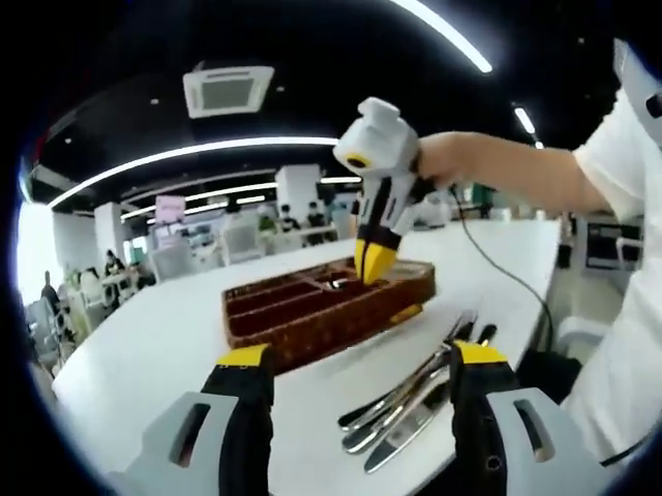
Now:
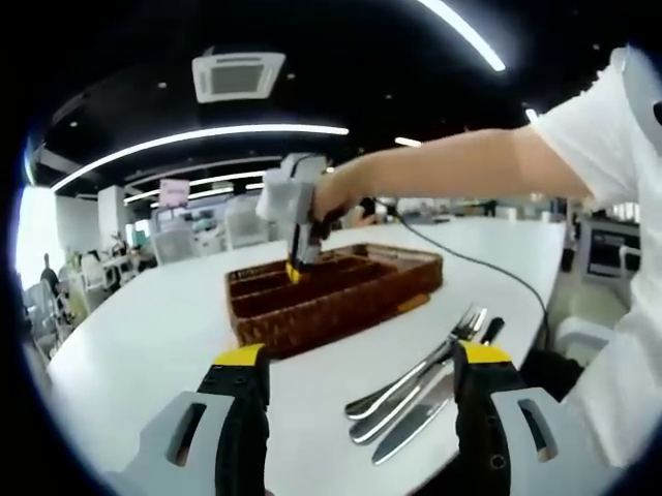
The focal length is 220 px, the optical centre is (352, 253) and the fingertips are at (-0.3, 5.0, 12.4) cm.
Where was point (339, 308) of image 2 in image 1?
[332, 323]
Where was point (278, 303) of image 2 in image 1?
[273, 320]
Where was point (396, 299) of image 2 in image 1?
[389, 311]
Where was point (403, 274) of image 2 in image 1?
[396, 286]
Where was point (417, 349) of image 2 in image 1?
[409, 360]
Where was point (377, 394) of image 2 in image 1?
[369, 405]
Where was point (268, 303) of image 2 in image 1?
[263, 321]
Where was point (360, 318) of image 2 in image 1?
[353, 333]
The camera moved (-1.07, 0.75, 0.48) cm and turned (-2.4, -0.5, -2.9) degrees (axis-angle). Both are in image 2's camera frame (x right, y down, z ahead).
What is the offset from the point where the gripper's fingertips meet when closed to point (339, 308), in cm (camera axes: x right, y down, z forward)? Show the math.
Match in image 1: (332, 323)
Lens distortion: small
With the camera's turn undone = (332, 323) rotated by (2.4, 0.5, 2.9) degrees = (331, 312)
Parallax in x = 331 − 339 = -8 px, too small to triangulate
Depth ≈ 25.3 cm
Right of the camera = (x − centre x) × depth / focal length = (339 − 352) × 25.3 / 220 = -1.5 cm
Down from the camera = (y − centre y) × depth / focal length = (308 − 253) × 25.3 / 220 = 6.3 cm
From the fingertips = (right, down, depth) − fingertips = (-1.5, 6.3, 25.3) − (-0.3, 5.0, 12.4) = (-1.2, 1.3, 12.9) cm
Would the fingertips close on that exact spot? no
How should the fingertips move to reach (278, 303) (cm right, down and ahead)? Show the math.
Match in image 1: (273, 320)
Lens distortion: small
With the camera's turn undone = (273, 320) rotated by (2.4, 0.5, 2.9) degrees = (273, 306)
Parallax in x = 273 − 278 = -5 px, too small to triangulate
Depth ≈ 29.5 cm
Right of the camera ≈ -10.5 cm
Down from the camera ≈ 7.0 cm
From the fingertips = (right, down, depth) − fingertips = (-10.5, 7.0, 29.5) − (-0.3, 5.0, 12.4) = (-10.2, 2.0, 17.1) cm
Would the fingertips close on that exact spot? no
